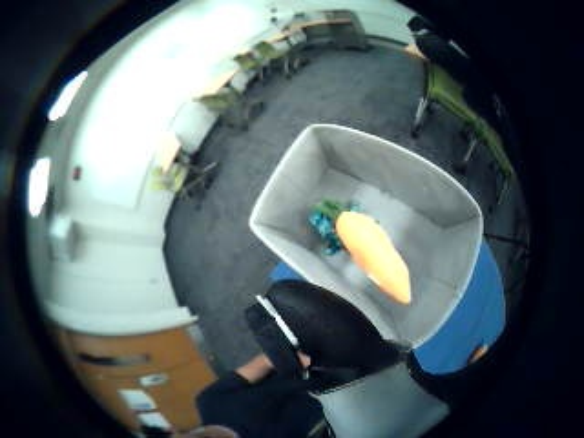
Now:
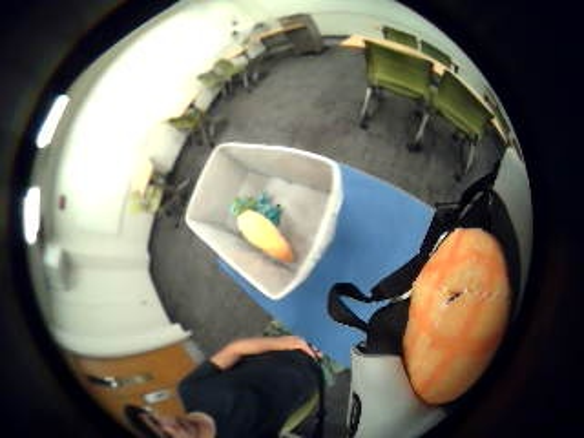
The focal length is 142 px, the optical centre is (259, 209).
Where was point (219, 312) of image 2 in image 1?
[233, 305]
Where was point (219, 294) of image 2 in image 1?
[236, 287]
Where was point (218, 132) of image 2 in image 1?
[253, 116]
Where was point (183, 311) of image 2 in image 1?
[194, 296]
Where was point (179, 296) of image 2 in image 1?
[191, 280]
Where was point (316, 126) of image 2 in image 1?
[365, 126]
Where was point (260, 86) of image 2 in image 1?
[300, 75]
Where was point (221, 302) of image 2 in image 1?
[237, 294]
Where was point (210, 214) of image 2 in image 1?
[278, 218]
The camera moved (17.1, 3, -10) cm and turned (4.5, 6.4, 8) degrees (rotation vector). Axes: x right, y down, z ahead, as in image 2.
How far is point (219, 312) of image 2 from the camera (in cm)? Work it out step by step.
Same point in image 1: (233, 305)
Lens distortion: too large to triangulate
Depth by eye ~ 134.8 cm
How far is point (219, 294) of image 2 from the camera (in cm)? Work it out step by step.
Same point in image 1: (236, 287)
Lens distortion: too large to triangulate
Depth by eye ~ 140.0 cm
